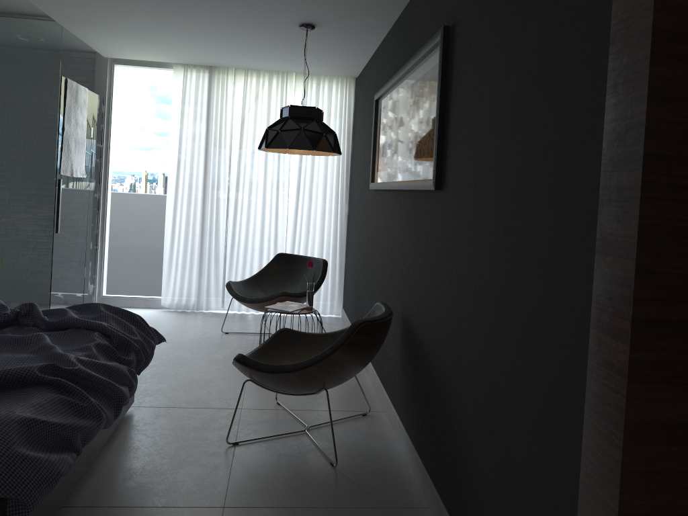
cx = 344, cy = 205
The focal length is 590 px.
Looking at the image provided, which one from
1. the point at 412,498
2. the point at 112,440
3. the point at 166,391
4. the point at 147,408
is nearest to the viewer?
the point at 412,498

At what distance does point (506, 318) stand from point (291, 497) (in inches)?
52.9

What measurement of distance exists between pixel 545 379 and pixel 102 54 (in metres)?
5.38

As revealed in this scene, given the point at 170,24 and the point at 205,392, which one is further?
the point at 170,24

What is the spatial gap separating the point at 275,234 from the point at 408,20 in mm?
3056

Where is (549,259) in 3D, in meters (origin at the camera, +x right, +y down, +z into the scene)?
(0.54, 0.14, 1.54)

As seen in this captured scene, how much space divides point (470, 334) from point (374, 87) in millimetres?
3051

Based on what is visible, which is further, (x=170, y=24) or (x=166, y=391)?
(x=170, y=24)

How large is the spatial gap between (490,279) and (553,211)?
19.0 inches

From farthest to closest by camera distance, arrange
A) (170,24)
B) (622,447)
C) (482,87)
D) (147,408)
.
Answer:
(170,24) > (147,408) > (482,87) > (622,447)

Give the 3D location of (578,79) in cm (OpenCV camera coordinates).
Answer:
(57, -31, 144)

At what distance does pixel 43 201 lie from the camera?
478cm

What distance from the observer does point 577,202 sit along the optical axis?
1.42 m

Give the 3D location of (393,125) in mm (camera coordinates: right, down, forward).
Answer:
(319, -516, 3839)

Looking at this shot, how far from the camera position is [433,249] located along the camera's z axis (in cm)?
271

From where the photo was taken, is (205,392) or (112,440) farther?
(205,392)

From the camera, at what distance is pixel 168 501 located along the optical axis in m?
2.42

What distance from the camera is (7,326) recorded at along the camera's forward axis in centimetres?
295

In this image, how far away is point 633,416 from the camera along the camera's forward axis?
826 mm

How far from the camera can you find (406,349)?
314cm

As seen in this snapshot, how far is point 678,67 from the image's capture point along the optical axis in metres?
0.82

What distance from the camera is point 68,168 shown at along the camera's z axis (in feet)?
16.5

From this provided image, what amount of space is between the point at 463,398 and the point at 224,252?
423cm
